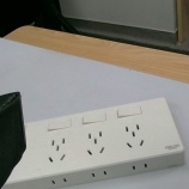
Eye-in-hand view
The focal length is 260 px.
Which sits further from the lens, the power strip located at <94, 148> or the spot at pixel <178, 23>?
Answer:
The spot at pixel <178, 23>
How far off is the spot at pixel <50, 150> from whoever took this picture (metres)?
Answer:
0.30 m
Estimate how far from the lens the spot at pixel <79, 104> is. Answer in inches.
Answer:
15 in
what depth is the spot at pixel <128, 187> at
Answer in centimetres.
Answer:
27 cm
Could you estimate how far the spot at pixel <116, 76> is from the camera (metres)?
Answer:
0.42 m
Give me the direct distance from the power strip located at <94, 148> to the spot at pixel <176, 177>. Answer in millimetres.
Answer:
91 mm
